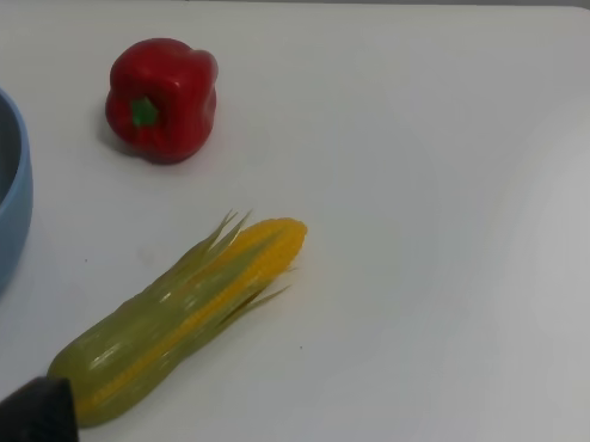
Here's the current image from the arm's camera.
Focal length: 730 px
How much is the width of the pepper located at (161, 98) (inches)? Somewhere near 3.0 inches.
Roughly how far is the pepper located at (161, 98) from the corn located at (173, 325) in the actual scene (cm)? Close to 17.3 centimeters.
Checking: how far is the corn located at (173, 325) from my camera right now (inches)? It's about 16.2 inches away.
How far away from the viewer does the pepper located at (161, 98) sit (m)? 0.500 meters.
